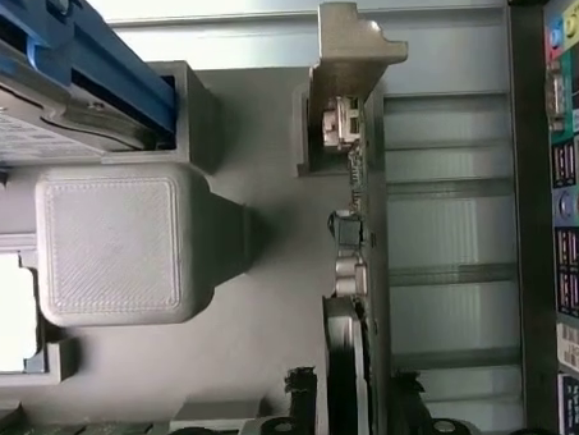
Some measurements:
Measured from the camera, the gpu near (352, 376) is 14.8 centimetres away.
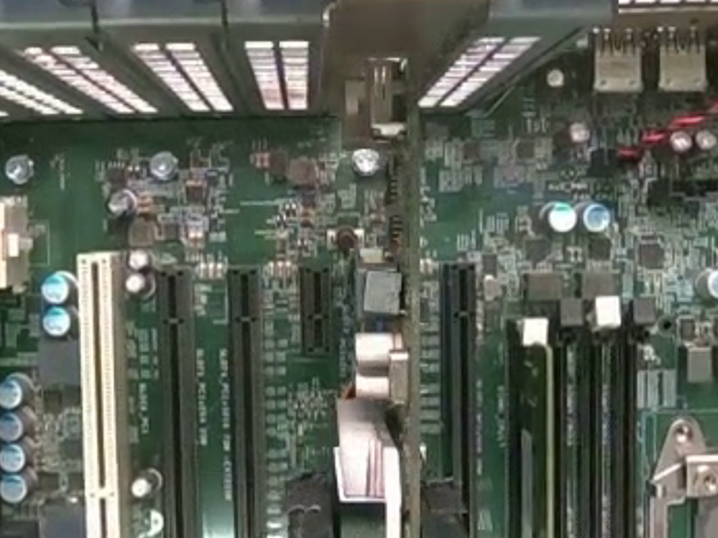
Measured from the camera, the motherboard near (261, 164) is 23.3 centimetres away.
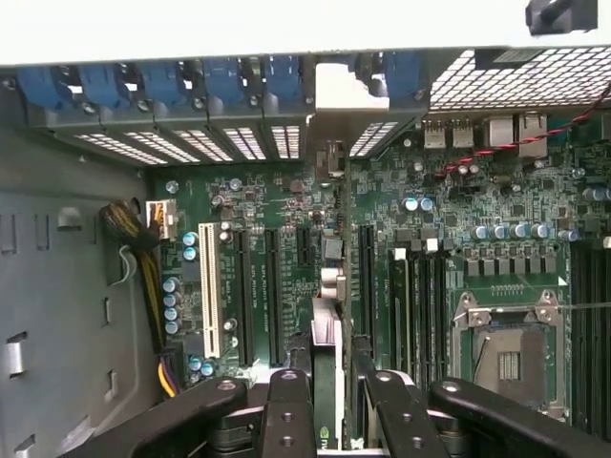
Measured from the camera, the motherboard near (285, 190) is 24.5 centimetres away.
